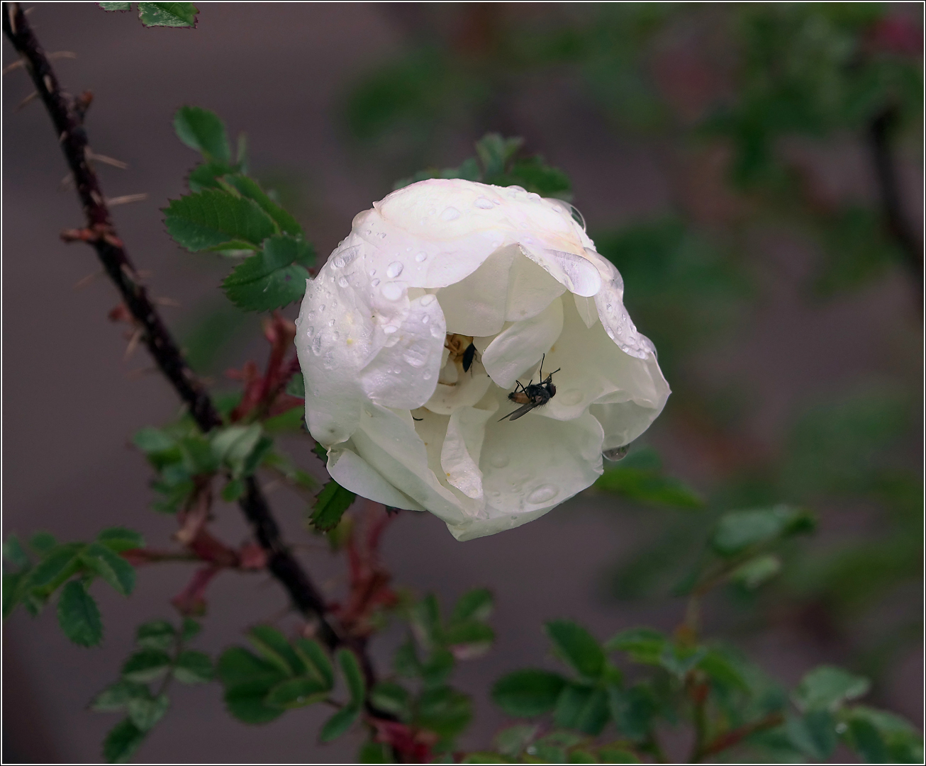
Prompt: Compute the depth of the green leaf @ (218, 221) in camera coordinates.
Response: Approximately 16.4cm.

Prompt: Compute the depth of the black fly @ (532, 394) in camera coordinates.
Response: Approximately 15.6cm.

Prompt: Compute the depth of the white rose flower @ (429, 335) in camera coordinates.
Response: Approximately 14.3cm.

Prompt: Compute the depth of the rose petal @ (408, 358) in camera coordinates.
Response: Approximately 14.3cm.

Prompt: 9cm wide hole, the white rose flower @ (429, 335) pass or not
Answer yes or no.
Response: Yes

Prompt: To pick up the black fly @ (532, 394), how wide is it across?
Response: Around 0.4cm, I'd say.

